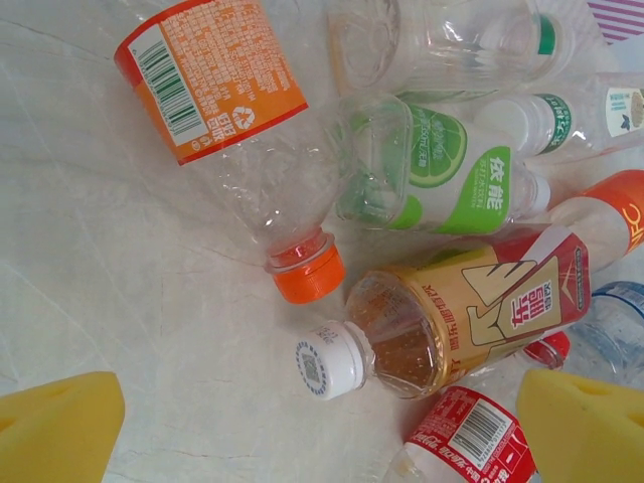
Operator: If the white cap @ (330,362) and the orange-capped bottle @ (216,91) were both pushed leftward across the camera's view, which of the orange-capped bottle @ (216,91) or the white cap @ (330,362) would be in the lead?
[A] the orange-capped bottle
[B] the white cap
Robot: A
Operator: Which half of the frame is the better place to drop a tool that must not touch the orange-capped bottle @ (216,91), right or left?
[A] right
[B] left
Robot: A
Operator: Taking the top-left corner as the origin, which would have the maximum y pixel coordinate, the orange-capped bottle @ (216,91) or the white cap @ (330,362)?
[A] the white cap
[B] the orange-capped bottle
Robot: A
